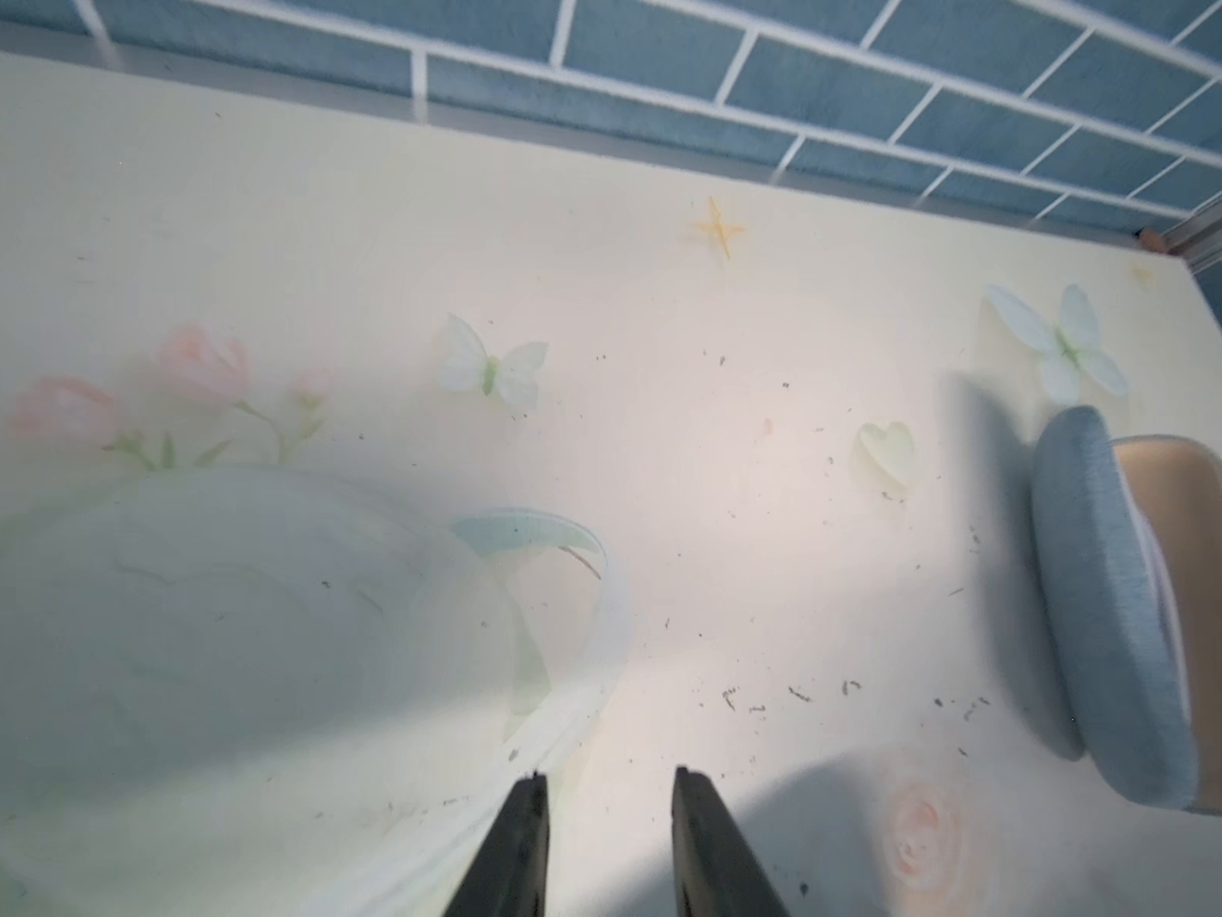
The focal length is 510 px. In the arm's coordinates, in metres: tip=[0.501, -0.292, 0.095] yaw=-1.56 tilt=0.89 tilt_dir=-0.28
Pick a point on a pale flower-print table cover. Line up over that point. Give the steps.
Pale flower-print table cover: at (186, 269)
Where the gripper would land: (531, 746)
Error right in the picture ≈ -0.127 m
Error up in the picture ≈ 0.144 m
Picture right, in the arm's axes = (cos(yaw), sin(yaw)) = (cos(-1.56), sin(-1.56)) = (0.011, -1.000)
Picture up, in the arm's axes = (-sin(yaw), cos(yaw)) = (1.000, 0.011)
Move = error right × picture right + error up × picture up = -0.127 × (0.011, -1.000) + 0.144 × (1.000, 0.011) = (0.143, 0.129) m
Goal = tip + move = (0.501, -0.292) + (0.143, 0.129) = (0.644, -0.163) m
Length of the move = √(0.143² + 0.129²) = 0.193 m
Lined up to begin with (within 0.02 m)? 0.193 ≥ 0.02, so no
